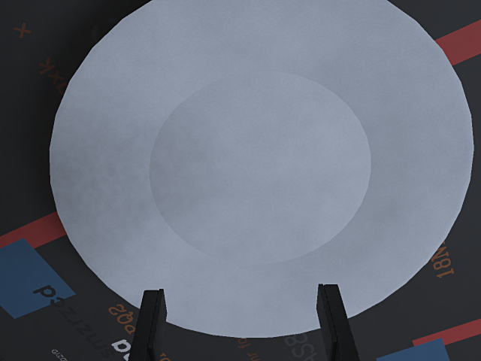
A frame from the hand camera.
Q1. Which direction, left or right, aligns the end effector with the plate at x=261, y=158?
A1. right

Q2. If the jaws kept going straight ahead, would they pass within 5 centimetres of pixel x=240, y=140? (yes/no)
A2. yes

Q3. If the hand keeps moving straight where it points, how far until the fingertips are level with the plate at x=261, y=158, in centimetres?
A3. 7.8 centimetres

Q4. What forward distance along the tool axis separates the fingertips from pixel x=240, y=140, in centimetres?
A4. 7.8 centimetres

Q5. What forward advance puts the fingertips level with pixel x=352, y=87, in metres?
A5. 0.075 metres

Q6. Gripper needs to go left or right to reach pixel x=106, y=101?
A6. left

